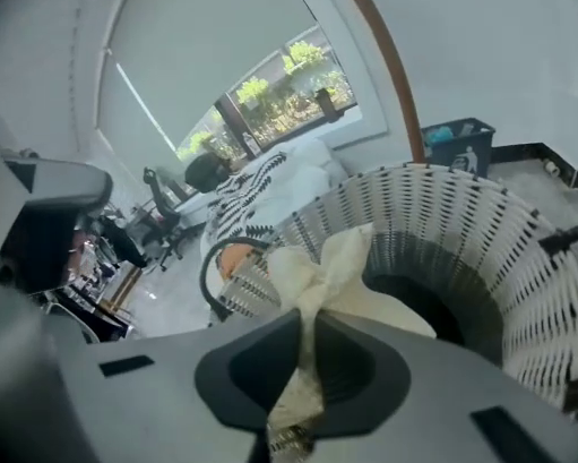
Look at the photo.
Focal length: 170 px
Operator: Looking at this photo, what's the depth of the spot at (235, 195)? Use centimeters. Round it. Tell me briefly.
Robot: Estimated at 91 centimetres.
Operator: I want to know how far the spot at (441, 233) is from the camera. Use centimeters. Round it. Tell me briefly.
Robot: I'd estimate 22 centimetres.
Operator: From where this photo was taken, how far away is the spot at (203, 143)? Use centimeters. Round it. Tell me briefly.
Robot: I'd say 145 centimetres.
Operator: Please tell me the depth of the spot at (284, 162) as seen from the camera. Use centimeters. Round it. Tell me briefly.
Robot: Somewhere near 63 centimetres.
